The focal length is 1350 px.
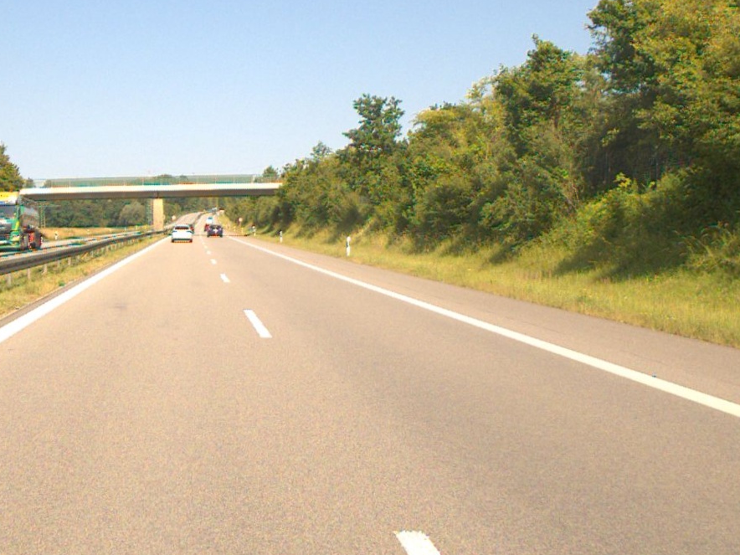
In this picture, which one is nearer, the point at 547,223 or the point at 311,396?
the point at 311,396

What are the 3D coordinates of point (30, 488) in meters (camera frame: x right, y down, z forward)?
(-1.94, 1.15, 7.62)

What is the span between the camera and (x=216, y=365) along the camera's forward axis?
47.8 feet

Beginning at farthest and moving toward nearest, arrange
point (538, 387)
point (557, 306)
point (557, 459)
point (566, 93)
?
1. point (566, 93)
2. point (557, 306)
3. point (538, 387)
4. point (557, 459)

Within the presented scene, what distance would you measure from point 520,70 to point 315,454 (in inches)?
1639

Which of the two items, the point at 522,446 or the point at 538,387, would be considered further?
the point at 538,387

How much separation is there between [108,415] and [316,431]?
69.7 inches

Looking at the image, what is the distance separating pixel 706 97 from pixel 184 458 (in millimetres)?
22615

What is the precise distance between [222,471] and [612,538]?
2.58m

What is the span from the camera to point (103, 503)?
7321 mm

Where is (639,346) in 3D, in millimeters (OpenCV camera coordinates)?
(3476, 842, 18025)

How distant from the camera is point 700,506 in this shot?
304 inches

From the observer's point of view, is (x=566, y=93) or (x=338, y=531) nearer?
(x=338, y=531)

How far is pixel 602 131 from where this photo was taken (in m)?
50.3

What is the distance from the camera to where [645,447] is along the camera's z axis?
9741 mm

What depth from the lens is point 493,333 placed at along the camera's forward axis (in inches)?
776

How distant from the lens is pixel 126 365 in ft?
48.0

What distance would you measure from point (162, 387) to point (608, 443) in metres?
4.64

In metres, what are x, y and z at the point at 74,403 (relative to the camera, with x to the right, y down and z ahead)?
(-2.50, 1.03, 11.36)

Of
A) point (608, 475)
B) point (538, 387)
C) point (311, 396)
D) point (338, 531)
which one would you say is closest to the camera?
point (338, 531)

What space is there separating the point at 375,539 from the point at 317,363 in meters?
8.45

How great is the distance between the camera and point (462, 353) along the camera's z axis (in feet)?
54.2

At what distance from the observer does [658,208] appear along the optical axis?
115ft
